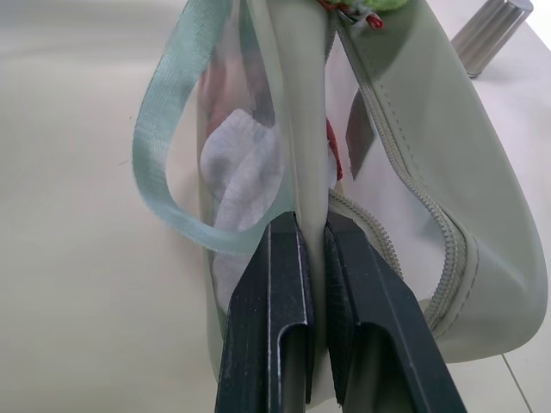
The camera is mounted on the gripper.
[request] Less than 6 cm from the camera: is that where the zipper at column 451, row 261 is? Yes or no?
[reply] No
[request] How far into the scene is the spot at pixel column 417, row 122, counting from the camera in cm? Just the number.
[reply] 12.2
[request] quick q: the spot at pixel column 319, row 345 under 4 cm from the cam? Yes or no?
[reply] No
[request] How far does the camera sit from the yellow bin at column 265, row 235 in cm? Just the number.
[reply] Yellow bin not visible
